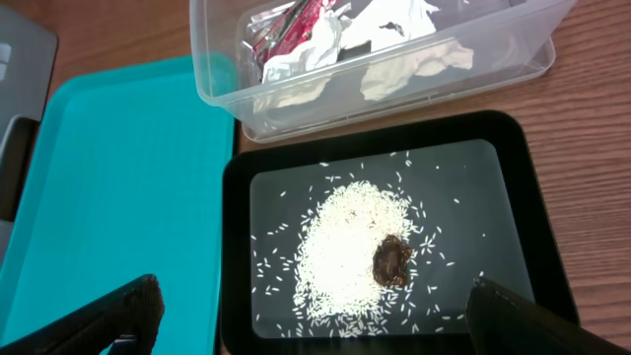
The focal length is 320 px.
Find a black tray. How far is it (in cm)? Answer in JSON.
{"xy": [463, 137], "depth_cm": 30.2}
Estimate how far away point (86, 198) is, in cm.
41.2
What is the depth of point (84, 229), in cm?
39.9
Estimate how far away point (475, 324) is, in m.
0.090
